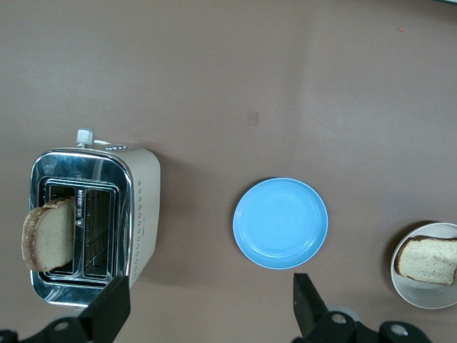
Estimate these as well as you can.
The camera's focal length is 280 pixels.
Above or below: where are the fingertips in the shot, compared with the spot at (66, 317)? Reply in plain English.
The fingertips appear above the spot at (66, 317) in the shot.
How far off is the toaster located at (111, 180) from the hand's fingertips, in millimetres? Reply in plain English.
From the fingertips, the distance to the toaster located at (111, 180) comes to 291 millimetres.
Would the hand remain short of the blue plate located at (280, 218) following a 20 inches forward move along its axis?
No.
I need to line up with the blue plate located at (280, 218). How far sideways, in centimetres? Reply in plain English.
The left/right displacement of the blue plate located at (280, 218) relative to the tool tip is 11.5 centimetres to the right.
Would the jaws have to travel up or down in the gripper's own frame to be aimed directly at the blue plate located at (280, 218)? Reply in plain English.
To aim directly at the blue plate located at (280, 218), the end effector must shift, in its own frame, down.
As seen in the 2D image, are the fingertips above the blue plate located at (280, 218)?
No.
